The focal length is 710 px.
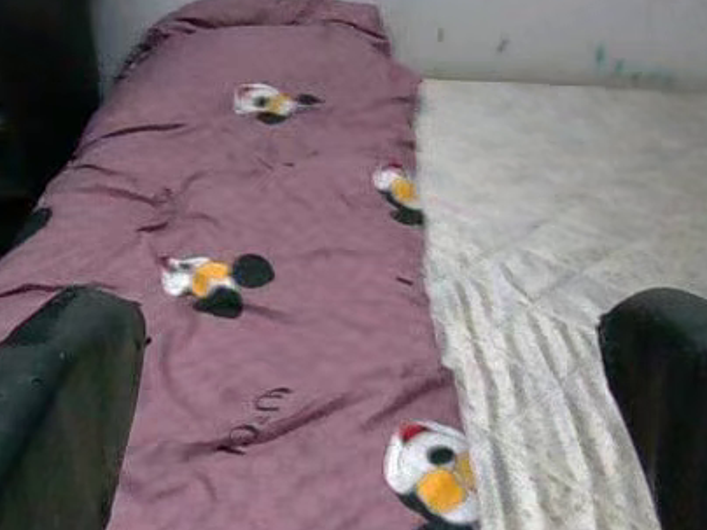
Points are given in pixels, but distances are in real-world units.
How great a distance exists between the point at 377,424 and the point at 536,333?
0.744 ft

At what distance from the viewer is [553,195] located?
0.974 meters

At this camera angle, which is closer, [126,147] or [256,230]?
[256,230]

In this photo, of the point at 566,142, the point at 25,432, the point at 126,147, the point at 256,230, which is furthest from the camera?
the point at 566,142

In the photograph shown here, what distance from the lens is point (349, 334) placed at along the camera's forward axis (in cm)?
66.6

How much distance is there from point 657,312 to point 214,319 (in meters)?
0.618

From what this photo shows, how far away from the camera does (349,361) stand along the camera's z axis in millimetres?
632

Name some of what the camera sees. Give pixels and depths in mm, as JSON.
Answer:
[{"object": "quilt", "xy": [273, 296], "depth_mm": 718}]

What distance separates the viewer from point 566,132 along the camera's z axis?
45.65 inches

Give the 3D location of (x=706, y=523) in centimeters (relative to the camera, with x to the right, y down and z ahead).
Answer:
(3.9, 2.9, 8.1)

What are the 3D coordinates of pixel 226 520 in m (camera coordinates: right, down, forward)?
(-0.090, 0.179, 0.496)

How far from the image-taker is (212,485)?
0.521 meters

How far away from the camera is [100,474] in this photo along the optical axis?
8.4cm

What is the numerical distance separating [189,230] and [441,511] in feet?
1.469

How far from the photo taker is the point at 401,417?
23.00 inches

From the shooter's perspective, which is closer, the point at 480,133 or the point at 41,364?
the point at 41,364

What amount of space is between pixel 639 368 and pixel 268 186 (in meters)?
0.821

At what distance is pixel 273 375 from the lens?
2.021ft
